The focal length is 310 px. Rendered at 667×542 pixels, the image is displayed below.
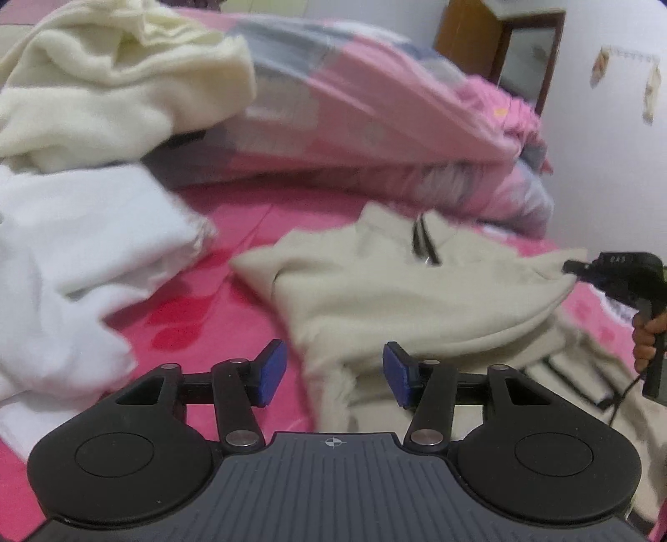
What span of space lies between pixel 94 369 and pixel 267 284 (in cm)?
14.4

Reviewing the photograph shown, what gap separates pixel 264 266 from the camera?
0.773ft

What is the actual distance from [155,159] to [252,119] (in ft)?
0.461

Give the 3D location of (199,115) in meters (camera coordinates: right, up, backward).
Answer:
(-0.147, 0.172, -0.287)

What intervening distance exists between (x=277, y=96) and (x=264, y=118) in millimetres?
34

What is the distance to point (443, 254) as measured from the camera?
1.414 feet

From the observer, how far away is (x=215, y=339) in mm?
214

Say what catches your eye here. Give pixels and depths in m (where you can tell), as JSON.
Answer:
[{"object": "cream fleece garment", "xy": [113, 79], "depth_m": 0.172}, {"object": "white garment", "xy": [71, 250], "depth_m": 0.146}, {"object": "pink bedsheet", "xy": [234, 234], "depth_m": 0.359}, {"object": "bunched pink-and-grey quilt", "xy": [375, 113], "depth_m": 0.393}, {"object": "beige sweater", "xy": [400, 292]}]

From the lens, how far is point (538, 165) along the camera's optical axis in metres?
0.809

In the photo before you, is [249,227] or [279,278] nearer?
[279,278]

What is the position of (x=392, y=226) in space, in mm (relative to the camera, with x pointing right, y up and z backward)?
(81, 67, -433)

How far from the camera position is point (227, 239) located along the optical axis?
34.6 cm

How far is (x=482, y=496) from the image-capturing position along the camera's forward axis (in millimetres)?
41

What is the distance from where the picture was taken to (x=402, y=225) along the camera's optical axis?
44.2 cm

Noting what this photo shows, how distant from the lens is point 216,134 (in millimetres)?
358

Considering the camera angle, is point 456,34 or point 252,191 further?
point 456,34

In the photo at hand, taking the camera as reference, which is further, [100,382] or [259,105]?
[259,105]

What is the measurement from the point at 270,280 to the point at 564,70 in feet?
7.607
